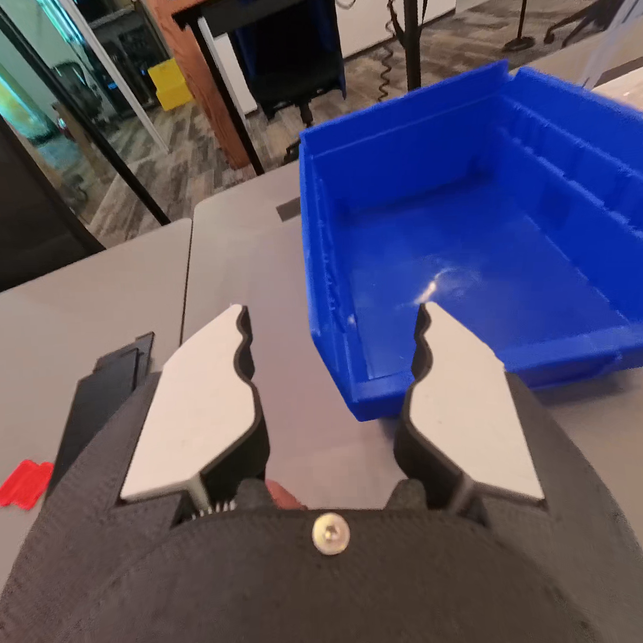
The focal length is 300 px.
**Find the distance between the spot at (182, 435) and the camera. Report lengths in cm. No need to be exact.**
Roughly 7 centimeters.

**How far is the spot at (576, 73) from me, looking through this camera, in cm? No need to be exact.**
Estimated at 44 centimeters.

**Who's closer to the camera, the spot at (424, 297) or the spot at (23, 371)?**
The spot at (424, 297), I think.

